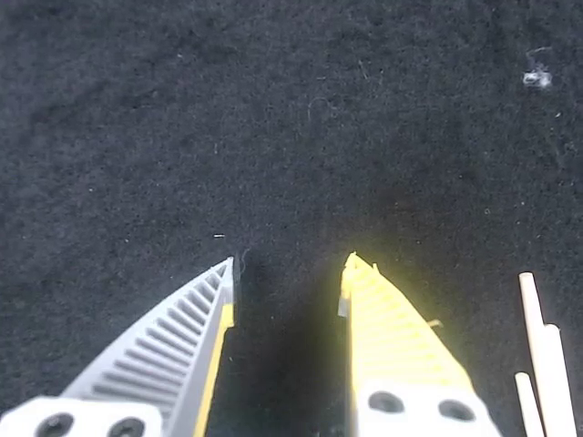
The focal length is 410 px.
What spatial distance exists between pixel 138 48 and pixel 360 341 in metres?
0.098

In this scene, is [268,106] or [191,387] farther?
[268,106]

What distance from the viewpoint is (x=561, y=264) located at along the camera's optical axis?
154 millimetres

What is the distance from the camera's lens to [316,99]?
12.9cm

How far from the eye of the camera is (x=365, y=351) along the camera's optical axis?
3.46 inches

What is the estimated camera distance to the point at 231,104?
0.125m

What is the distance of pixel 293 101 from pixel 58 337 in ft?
0.328

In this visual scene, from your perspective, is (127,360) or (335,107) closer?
(127,360)

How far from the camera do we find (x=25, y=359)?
4.83 inches

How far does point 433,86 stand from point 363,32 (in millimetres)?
29

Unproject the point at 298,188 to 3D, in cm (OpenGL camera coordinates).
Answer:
(0.5, 0.8, -13.2)

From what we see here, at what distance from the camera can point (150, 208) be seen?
0.407 feet

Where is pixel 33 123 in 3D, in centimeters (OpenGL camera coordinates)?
(-6.9, 2.5, -11.6)

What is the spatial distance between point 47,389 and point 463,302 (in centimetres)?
13.8

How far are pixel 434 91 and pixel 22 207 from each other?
13.0 cm

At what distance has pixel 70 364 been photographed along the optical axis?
0.125 metres

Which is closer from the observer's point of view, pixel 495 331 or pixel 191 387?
pixel 191 387

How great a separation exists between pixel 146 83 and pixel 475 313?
0.439 feet

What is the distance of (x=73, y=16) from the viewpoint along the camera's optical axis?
11.4 centimetres

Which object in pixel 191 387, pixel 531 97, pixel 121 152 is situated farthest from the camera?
pixel 531 97

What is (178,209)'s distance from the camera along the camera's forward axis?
0.125 metres

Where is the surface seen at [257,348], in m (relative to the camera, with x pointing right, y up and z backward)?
(-0.008, -0.044, -0.135)

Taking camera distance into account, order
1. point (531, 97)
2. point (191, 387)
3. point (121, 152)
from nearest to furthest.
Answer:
point (191, 387), point (121, 152), point (531, 97)
